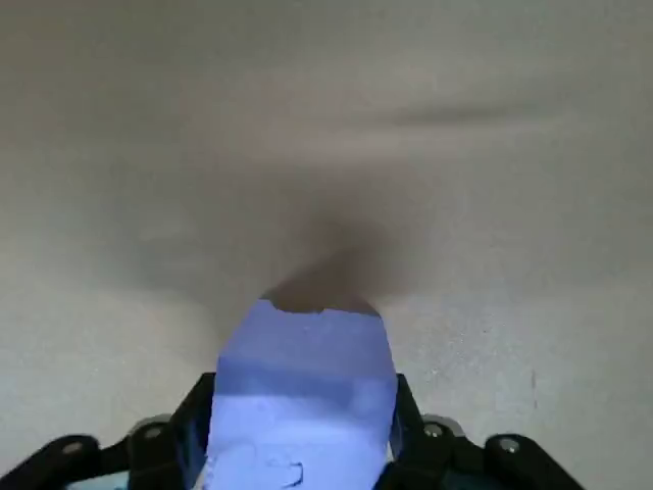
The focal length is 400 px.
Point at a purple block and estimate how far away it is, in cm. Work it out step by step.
Pixel: (307, 380)
Edges: (215, 392), (392, 414)
Size in the image = sqrt((392 - 215)^2 + (414 - 392)^2) = 178 px
Real size: about 5.5 cm
Distance = focal length * real size / size in the image = 400 * 5.5 / 178 = 12.4 cm
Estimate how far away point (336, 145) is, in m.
0.168
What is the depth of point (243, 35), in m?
0.161
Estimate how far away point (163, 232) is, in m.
0.177
